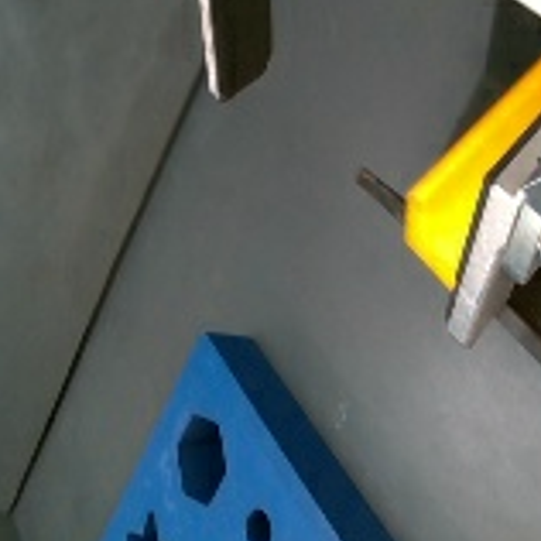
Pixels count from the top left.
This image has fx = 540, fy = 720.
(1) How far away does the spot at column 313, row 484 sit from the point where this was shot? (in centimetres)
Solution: Roughly 30.2 centimetres from the viewpoint.
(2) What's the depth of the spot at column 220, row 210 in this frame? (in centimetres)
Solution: The spot at column 220, row 210 sits about 42.5 centimetres away.
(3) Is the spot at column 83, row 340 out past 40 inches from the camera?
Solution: no
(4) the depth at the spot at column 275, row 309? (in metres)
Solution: About 0.383 metres from the camera.
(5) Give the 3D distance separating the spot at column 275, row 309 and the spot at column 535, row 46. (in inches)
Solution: About 8.1 inches apart.
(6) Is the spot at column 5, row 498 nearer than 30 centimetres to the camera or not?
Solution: no
